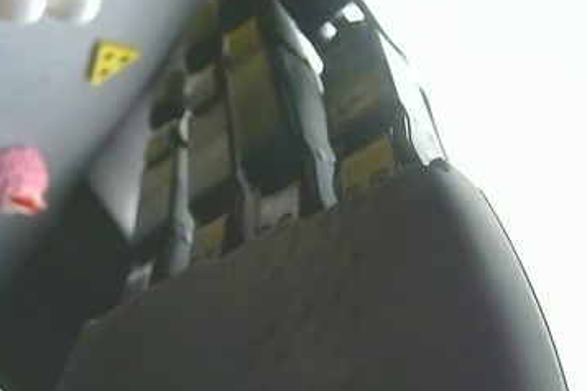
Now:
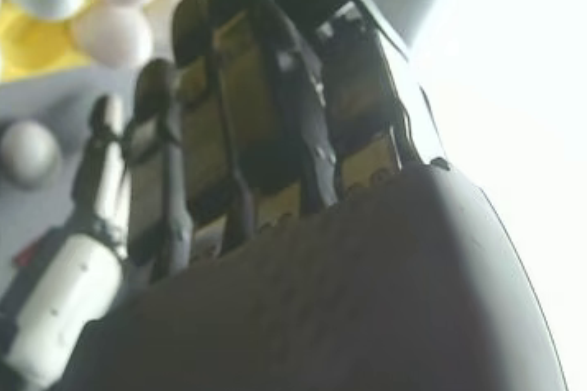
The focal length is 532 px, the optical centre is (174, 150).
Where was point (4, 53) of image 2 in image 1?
out of view
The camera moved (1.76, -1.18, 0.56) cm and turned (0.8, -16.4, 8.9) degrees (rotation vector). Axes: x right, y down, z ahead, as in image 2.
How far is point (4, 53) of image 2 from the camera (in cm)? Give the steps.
Same point in image 1: out of view, so can't triangulate
Depth by eye ≈ 29.9 cm
